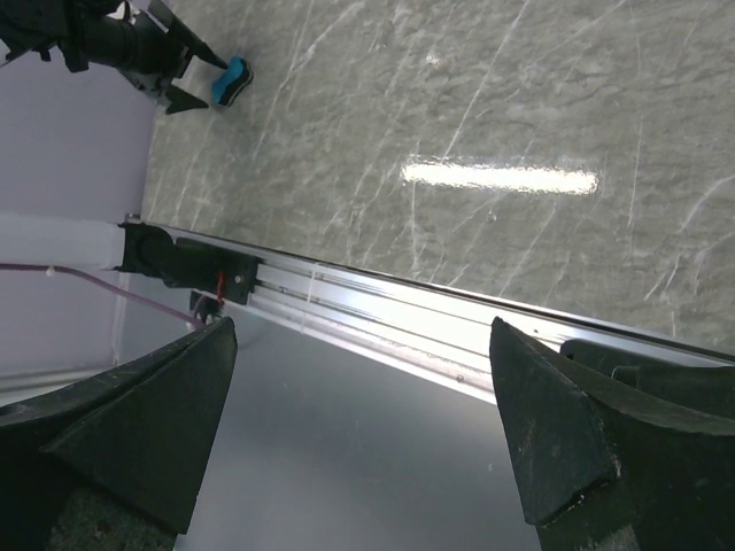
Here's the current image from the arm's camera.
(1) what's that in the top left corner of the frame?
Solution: It's another black robot gripper, with its open fingers around a small blue and black object.
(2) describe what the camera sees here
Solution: A wrist view past two black gripper fingers shows a shiny grey marble-look tabletop with a metal rail along its edge, and another black gripper near a small blue and black object.
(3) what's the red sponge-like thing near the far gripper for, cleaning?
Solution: It's blue and black, not red; use unclear.
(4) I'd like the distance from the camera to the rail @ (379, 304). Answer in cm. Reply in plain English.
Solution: I'd say 49.8 cm.
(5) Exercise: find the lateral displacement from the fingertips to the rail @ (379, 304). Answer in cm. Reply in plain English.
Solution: Something like 0.7 cm to the right.
